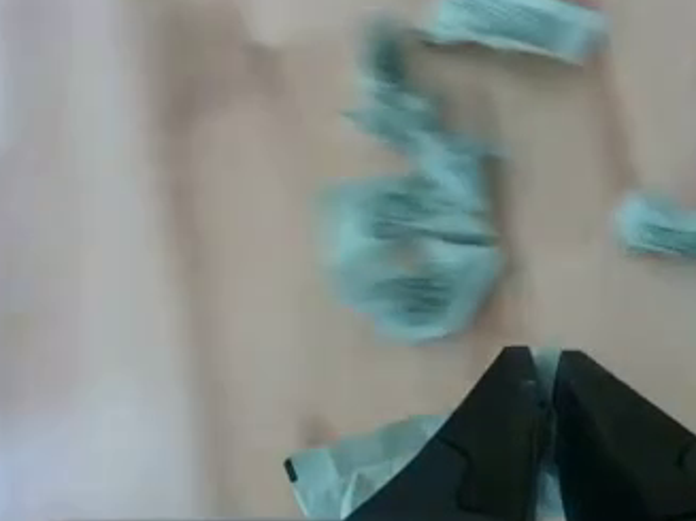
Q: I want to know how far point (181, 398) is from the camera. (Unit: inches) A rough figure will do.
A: Maybe 11 in.
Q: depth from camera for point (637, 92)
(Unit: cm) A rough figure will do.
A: About 21 cm.
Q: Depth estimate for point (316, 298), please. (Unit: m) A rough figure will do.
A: About 0.25 m from the camera.
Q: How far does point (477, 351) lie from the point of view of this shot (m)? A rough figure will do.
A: It's roughly 0.22 m from the lens.
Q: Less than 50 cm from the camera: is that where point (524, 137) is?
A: yep
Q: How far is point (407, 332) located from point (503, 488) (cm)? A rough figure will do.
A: Roughly 16 cm.
